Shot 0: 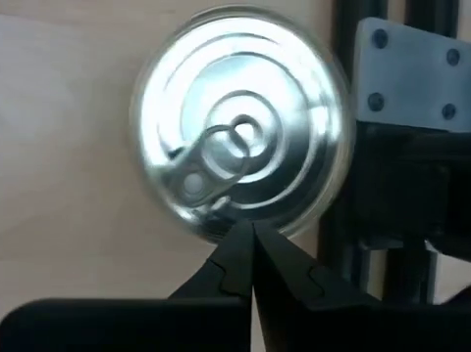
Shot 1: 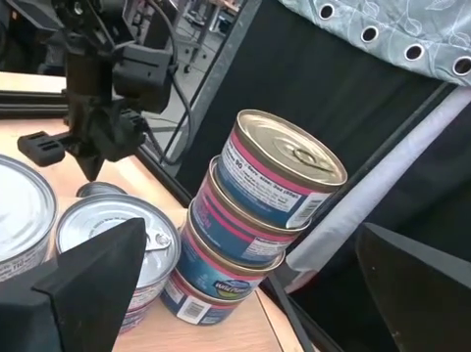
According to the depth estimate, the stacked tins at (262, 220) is 20.5 cm from the camera.
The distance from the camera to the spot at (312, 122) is 134.7 cm.
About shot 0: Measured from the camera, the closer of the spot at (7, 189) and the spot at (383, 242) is the spot at (7, 189).
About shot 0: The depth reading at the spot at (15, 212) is 12.3 cm.
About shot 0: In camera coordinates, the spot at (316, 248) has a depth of 17.2 cm.
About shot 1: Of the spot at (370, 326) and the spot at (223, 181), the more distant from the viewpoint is the spot at (370, 326).
